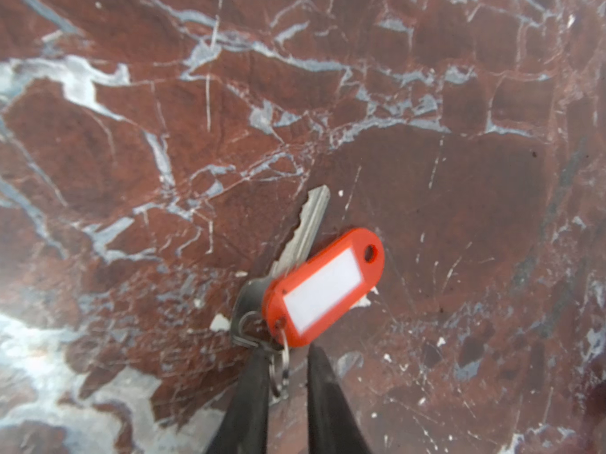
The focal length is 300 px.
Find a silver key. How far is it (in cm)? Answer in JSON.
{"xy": [293, 256], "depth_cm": 9.9}
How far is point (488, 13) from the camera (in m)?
0.126
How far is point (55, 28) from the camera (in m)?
0.071
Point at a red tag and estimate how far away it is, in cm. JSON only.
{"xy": [309, 299], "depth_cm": 9.4}
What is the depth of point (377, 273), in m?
0.106
